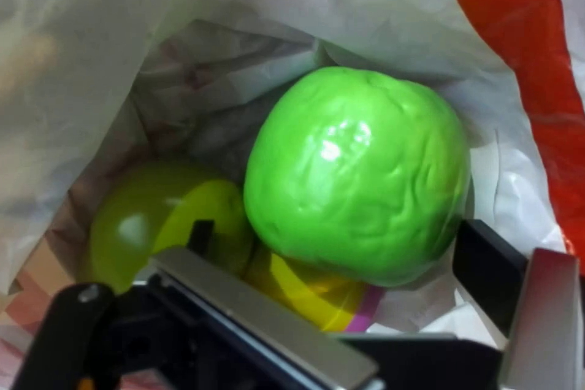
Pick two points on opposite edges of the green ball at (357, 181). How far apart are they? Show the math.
Physical size ≈ 6.1 cm
Opposite edges: (330, 268), (390, 77)
Apparent size = √((390 - 330)² + (268 - 77)²) = 200 px
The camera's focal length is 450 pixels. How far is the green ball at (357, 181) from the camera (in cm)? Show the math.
Distance = focal length × physical size / apparent size = 450 × 6.1 / 200 = 13.7 cm
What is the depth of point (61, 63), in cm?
12.4
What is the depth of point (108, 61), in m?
0.132
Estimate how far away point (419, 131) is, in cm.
12.7
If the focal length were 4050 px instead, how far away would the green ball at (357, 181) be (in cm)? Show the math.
Distance = focal length × physical size / apparent size = 4050 × 6.1 / 200 = 123.5 cm
